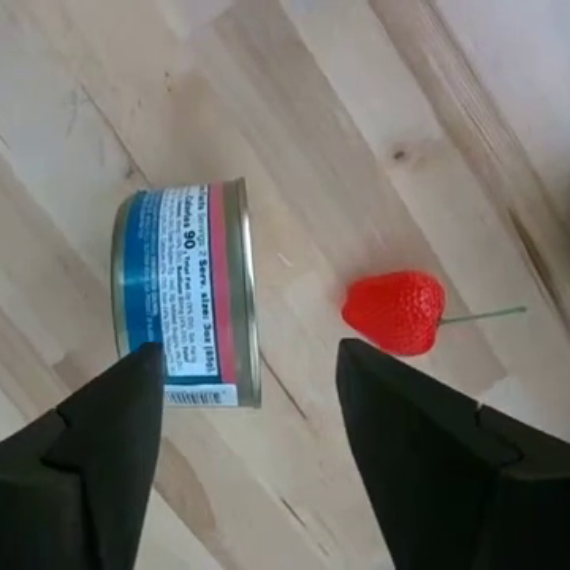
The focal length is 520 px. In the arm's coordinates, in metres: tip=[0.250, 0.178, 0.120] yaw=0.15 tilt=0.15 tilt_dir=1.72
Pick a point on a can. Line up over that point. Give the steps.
Can: pixel (181, 279)
Spot straight below the gripper: (247, 309)
Gap right in the picture: about -0.020 m
Gap up in the picture: about 0.009 m
Picture right, in the arm's axes = (cos(yaw), sin(yaw)) = (cos(0.15), sin(0.15)) = (0.989, 0.149)
Picture up, in the arm's axes = (-sin(yaw), cos(yaw)) = (-0.149, 0.989)
Move = gap right * picture right + gap up * picture up = -0.020 * (0.989, 0.149) + 0.009 * (-0.149, 0.989) = (-0.021, 0.006) m
New position = tip + move = (0.250, 0.178) + (-0.021, 0.006) = (0.229, 0.184) m
Length of the move = sqrt((-0.021)^2 + 0.006^2) = 0.022 m
Lined up to begin with (within 0.02 m)? 0.022 >= 0.02, so no
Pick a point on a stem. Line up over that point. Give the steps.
Stem: pixel (516, 309)
Spot straight below the gripper: (247, 309)
Gap right in the picture: about 0.136 m
Gap up in the picture: about -0.024 m
Picture right, in the arm's axes = (cos(yaw), sin(yaw)) = (cos(0.15), sin(0.15)) = (0.989, 0.149)
Picture up, in the arm's axes = (-sin(yaw), cos(yaw)) = (-0.149, 0.989)
Move = gap right * picture right + gap up * picture up = 0.136 * (0.989, 0.149) + (-0.024) * (-0.149, 0.989) = (0.138, -0.003) m
New position = tip + move = (0.250, 0.178) + (0.138, -0.003) = (0.388, 0.175) m
Length of the move = sqrt(0.138^2 + (-0.003)^2) = 0.138 m
Lined up to begin with (within 0.02 m)? 0.138 >= 0.02, so no
